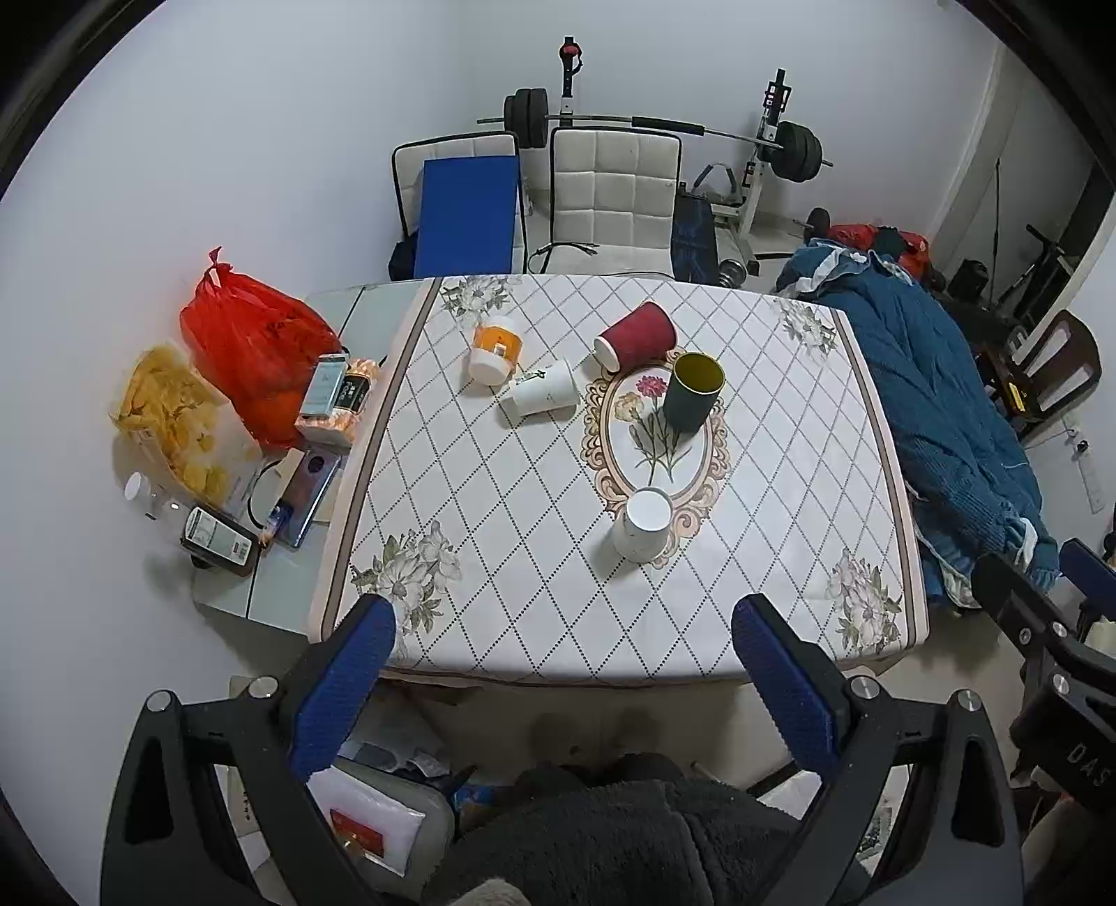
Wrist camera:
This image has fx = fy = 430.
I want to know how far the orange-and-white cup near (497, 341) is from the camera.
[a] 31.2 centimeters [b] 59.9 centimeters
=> b
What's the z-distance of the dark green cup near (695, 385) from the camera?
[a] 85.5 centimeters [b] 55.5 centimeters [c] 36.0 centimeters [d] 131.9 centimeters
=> b
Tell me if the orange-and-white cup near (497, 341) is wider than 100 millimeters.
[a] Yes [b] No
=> b
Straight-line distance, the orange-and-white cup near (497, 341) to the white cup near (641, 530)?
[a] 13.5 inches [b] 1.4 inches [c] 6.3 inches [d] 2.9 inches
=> a
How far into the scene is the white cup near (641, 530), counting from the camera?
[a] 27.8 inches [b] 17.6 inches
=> b
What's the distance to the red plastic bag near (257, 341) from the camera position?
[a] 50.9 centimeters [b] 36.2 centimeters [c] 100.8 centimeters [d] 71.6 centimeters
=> a
